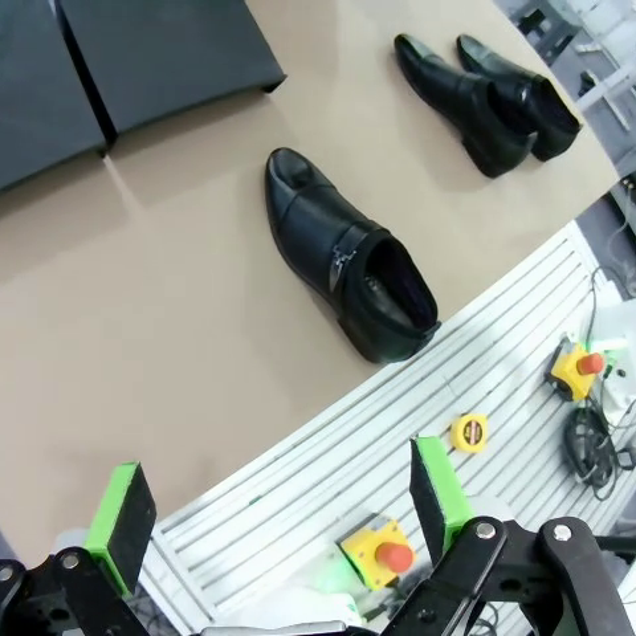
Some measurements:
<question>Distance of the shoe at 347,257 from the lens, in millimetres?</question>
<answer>465mm</answer>
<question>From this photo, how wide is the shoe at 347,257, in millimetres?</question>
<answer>99mm</answer>
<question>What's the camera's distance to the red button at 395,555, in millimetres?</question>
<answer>535mm</answer>
